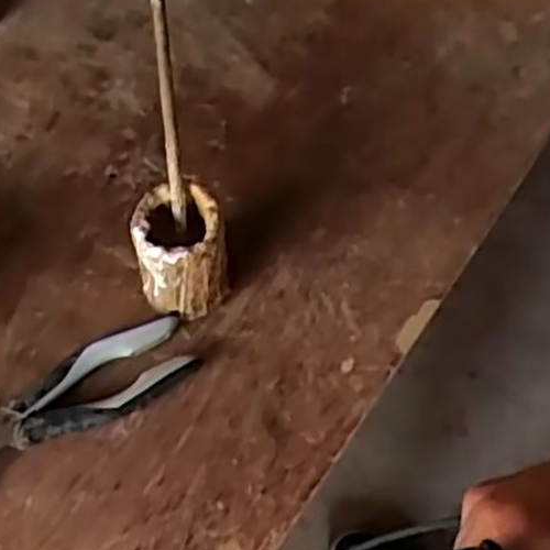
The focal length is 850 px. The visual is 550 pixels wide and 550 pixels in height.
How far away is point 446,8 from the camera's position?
2.577 ft

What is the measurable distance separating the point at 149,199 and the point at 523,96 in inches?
13.50

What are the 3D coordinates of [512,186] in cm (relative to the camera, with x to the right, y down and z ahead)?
(18.6, -6.8, 70.1)

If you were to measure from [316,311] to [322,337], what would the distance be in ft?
0.07

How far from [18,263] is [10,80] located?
0.18m

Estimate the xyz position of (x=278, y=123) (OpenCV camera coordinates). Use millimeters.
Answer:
(2, -125, 726)

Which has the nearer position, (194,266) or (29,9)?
(194,266)

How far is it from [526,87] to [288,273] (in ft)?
0.86

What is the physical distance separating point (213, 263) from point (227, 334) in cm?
6.7

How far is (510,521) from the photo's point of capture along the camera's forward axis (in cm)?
34.2

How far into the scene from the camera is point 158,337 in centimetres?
62.5

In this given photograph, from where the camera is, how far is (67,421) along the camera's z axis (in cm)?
58.5

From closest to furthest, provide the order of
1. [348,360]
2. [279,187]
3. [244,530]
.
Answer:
[244,530]
[348,360]
[279,187]

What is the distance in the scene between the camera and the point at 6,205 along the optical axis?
0.69 meters

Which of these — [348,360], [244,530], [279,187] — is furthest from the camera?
[279,187]

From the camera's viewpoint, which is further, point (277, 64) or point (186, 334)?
point (277, 64)

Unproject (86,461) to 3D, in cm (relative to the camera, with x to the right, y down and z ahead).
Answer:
(-13.5, 13.4, 59.1)

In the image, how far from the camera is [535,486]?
1.164 ft

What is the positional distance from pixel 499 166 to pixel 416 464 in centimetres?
70.5

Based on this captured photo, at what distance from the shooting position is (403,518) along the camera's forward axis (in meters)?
1.26

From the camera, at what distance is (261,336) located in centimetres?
63.9

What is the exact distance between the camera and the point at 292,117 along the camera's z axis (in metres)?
0.73

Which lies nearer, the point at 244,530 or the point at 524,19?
the point at 244,530
